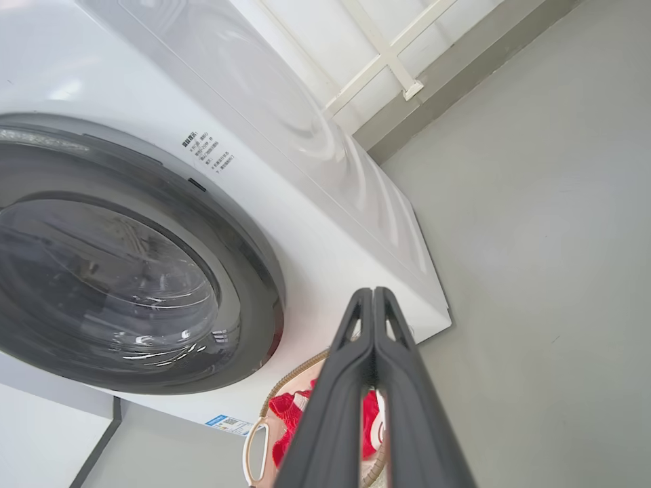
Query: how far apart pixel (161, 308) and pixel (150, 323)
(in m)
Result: ~0.039 m.
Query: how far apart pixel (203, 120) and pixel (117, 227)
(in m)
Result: ~0.211 m.
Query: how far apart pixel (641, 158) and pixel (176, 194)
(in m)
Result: ~0.663 m.
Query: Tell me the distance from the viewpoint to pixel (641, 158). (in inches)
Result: ~18.4 in.
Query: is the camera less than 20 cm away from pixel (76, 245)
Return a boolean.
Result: False
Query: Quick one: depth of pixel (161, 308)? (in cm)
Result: ~58.3 cm.
